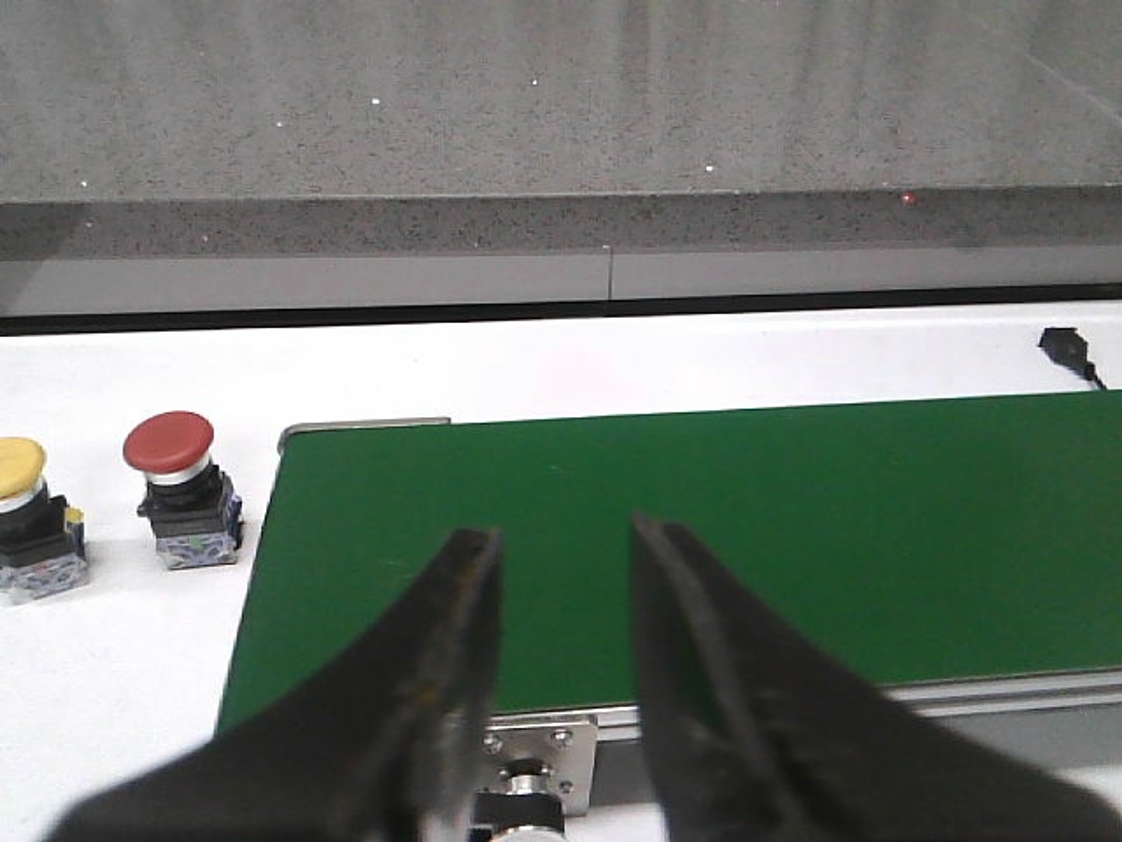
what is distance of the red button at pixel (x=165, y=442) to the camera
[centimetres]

39.1 cm

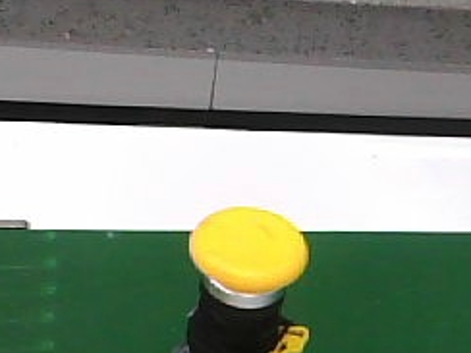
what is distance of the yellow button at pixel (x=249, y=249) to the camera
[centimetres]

29.5 cm

